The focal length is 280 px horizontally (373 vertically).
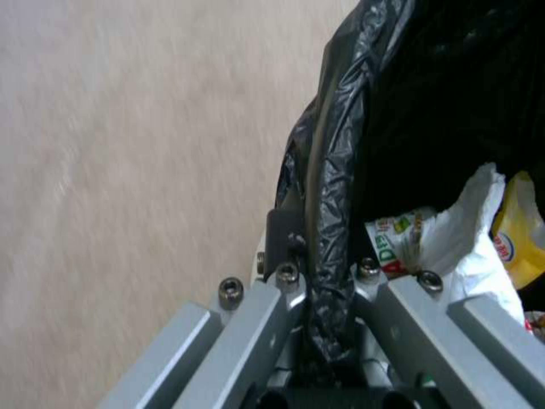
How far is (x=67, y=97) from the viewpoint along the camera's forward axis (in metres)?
0.56

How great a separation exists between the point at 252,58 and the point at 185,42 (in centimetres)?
16.0

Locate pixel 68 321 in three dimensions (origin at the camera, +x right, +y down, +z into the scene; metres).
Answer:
(-0.297, 0.125, 0.400)

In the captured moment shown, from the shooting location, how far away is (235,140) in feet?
1.65

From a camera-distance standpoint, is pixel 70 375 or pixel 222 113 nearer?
pixel 70 375

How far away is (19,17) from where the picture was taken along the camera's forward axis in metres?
0.67

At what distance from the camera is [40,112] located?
551 millimetres

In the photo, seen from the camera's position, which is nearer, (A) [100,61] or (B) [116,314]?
(B) [116,314]

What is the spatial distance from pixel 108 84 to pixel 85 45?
0.13 metres

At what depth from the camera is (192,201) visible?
1.508ft

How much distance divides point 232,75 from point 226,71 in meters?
0.01

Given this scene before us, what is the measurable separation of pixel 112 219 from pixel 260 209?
0.814 feet

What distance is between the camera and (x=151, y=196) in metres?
0.47

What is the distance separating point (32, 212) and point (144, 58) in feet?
1.02

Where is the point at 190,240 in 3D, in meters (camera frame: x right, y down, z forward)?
(-0.128, 0.040, 0.436)

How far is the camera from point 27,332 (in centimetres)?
39.7

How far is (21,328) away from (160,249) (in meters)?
0.21

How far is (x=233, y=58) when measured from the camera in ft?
1.91

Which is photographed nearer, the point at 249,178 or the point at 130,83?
the point at 249,178

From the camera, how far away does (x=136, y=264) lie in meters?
0.42

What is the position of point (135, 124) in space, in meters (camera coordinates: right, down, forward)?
(-0.261, -0.120, 0.527)
